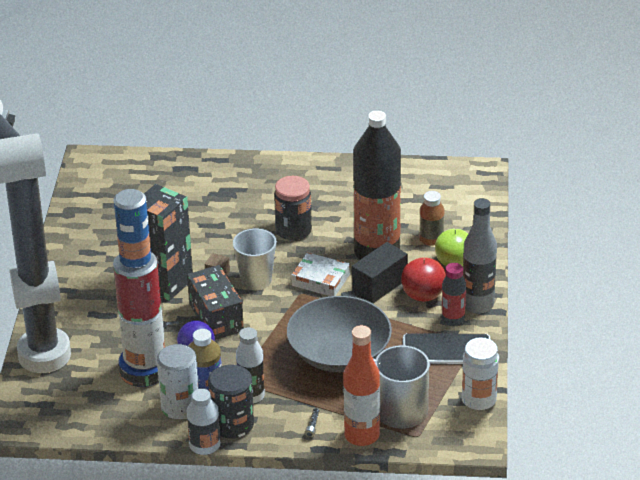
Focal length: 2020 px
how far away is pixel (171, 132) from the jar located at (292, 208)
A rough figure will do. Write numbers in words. one hundred eighty-six centimetres
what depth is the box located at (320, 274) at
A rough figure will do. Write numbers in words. three hundred seventy-three centimetres
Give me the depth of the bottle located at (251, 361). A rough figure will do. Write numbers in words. three hundred forty-four centimetres
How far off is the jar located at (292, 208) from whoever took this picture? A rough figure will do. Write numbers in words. three hundred eighty centimetres
